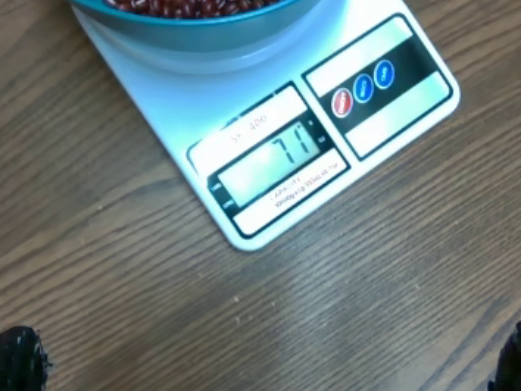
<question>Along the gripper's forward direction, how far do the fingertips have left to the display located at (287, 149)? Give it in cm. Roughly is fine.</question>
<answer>16 cm in the pointing direction.</answer>
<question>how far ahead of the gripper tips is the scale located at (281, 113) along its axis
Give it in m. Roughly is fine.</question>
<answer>Roughly 0.17 m ahead of the tips.</answer>
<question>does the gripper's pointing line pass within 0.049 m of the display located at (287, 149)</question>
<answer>Yes</answer>
